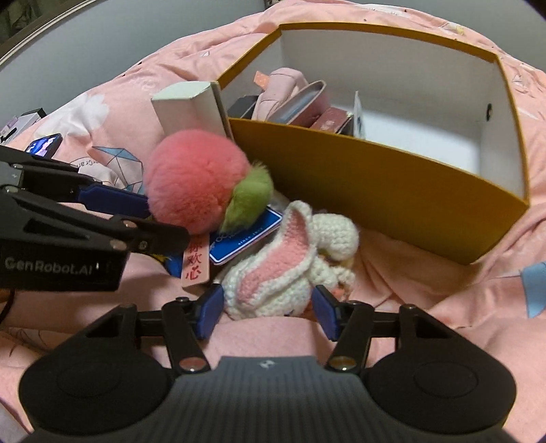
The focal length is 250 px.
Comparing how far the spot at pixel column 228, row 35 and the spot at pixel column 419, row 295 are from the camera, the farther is the spot at pixel column 228, row 35.
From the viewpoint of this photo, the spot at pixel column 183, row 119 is 0.179 metres away.
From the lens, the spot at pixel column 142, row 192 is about 0.265 metres away.
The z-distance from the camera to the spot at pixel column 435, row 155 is 0.244 metres.
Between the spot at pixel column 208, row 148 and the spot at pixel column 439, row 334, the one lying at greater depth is the spot at pixel column 208, row 148.
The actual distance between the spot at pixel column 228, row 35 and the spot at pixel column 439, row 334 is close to 0.695 metres.
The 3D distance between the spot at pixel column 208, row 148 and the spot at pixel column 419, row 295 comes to 0.205 metres.
